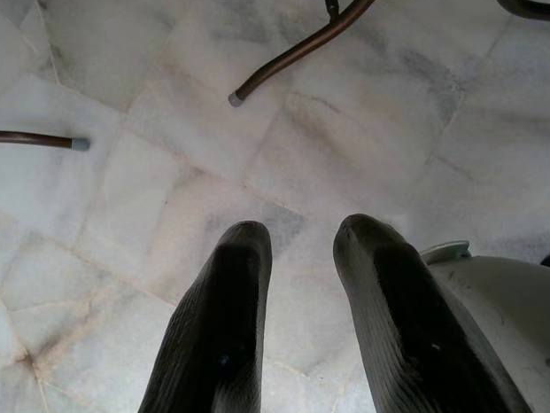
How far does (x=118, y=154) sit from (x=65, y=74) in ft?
0.816

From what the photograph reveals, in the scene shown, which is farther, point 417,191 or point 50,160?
point 50,160

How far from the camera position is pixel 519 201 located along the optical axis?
1.995ft

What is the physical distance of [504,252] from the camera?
603 millimetres

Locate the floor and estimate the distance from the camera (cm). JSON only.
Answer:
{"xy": [124, 224], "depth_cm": 71.1}

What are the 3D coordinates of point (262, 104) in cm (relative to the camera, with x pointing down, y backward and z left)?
(-19.6, -69.1, 2.3)

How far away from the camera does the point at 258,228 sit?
0.306 feet

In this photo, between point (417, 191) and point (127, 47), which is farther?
point (127, 47)

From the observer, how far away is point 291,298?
25.33 inches

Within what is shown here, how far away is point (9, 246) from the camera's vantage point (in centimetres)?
74.7

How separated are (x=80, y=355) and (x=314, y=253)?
0.499 m

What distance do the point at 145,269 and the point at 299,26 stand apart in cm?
55.8

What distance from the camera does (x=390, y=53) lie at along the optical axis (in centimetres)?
66.7

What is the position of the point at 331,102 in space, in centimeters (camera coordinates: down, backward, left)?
(-19.5, -67.3, -10.7)

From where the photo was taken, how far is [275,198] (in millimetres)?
669

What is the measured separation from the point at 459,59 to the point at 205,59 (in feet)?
1.581

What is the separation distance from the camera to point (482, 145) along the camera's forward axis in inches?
24.66
